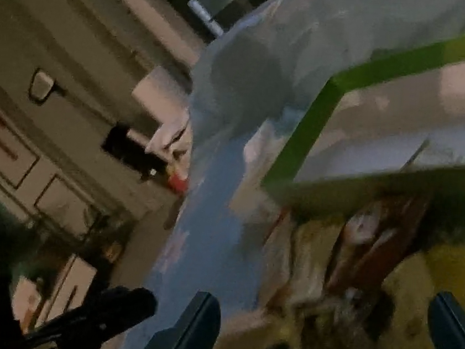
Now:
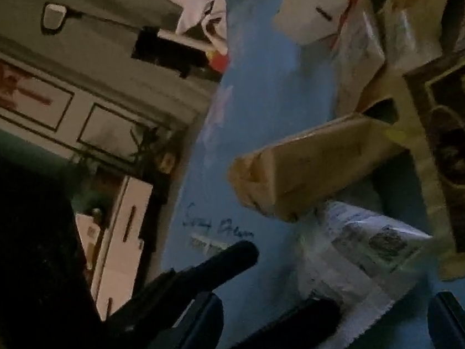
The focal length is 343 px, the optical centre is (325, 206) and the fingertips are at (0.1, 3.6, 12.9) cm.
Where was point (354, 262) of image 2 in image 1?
out of view
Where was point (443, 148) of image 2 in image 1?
[306, 347]
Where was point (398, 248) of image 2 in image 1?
out of view
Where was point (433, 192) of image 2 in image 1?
out of view
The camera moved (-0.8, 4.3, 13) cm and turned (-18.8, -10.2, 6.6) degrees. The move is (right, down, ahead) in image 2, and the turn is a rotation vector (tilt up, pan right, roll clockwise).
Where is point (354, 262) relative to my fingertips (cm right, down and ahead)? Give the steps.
Same point in image 1: out of view, so can't triangulate
Estimated depth: about 12.8 cm
Right of the camera = (x - centre x) * depth / focal length = (354 - 325) * 12.8 / 343 = 1.1 cm
Down from the camera = (y - centre y) * depth / focal length = (262 - 206) * 12.8 / 343 = 2.1 cm
From the fingertips = (right, down, depth) - fingertips = (1.1, 2.1, 12.8) - (0.1, 3.6, 12.9) = (1.0, -1.5, -0.1) cm
Between the fingers? maybe
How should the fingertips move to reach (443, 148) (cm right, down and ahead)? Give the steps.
Same point in image 1: (306, 347)
Lens distortion: too large to triangulate
Estimated depth: about 12.4 cm
Right of the camera: about 4.5 cm
Down from the camera: about -2.2 cm
From the fingertips = (right, down, depth) - fingertips = (4.5, -2.2, 12.4) - (0.1, 3.6, 12.9) = (4.4, -5.8, -0.5) cm
Between the fingers? no
